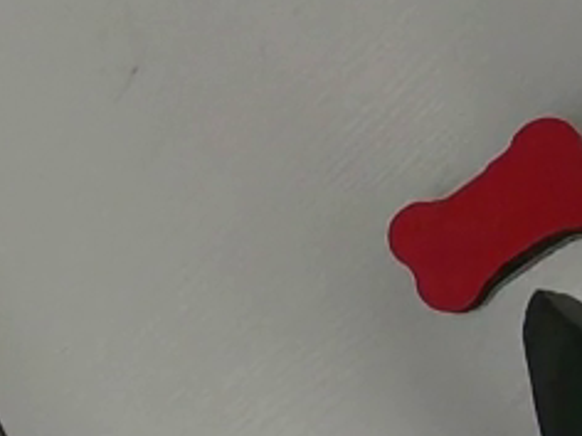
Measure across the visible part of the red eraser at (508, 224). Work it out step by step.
Actual size ≈ 3.3 cm
Edge pixels: (477, 176), (531, 259)
Size in pixels = √((531 − 477)² + (259 − 176)²) = 99 px
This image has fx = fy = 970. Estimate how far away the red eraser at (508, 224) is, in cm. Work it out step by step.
Depth = focal length × actual size ÷ size in pixels = 970 × 3.3 ÷ 99 = 32.3 cm
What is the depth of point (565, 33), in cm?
33.4
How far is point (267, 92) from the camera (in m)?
0.384
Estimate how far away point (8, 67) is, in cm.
44.8
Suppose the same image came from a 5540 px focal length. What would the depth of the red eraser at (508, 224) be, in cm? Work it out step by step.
Depth = focal length × actual size ÷ size in pixels = 5540 × 3.3 ÷ 99 = 184.7 cm
